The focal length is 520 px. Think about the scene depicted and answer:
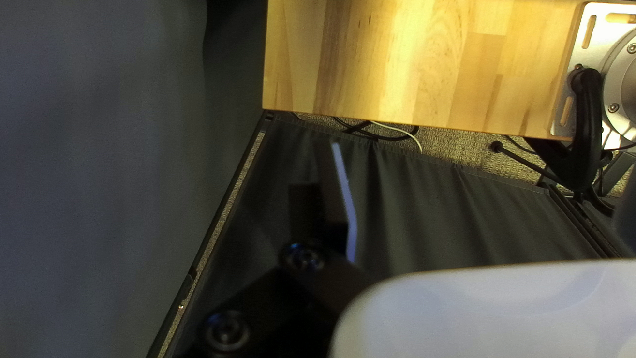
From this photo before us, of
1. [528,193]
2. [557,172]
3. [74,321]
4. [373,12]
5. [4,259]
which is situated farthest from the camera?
[528,193]

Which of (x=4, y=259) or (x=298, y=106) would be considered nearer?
(x=4, y=259)

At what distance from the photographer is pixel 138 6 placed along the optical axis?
1.468ft

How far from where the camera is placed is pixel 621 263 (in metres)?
0.086

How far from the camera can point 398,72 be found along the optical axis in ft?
1.675

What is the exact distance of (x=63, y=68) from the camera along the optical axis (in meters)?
0.354

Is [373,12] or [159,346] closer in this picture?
[373,12]

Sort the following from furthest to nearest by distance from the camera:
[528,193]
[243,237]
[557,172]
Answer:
[528,193] → [243,237] → [557,172]

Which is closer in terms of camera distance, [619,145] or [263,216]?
[619,145]

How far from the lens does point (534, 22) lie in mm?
485

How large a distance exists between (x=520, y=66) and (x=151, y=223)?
0.410m

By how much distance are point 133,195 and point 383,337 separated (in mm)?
471

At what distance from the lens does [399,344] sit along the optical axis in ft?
0.232

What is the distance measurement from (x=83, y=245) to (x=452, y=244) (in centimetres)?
70.6

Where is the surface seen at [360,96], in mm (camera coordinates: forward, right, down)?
(524, 42, -84)

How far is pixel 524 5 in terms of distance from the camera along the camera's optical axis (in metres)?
0.479

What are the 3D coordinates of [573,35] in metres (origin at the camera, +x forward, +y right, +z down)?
(0.487, 0.232, -0.132)

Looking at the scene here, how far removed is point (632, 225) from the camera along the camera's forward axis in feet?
0.502

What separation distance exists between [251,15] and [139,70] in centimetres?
34.7

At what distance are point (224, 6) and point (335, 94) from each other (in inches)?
10.52

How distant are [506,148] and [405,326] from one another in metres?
1.226

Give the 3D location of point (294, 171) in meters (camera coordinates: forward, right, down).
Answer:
(0.961, -0.045, -0.015)

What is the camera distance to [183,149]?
24.46 inches
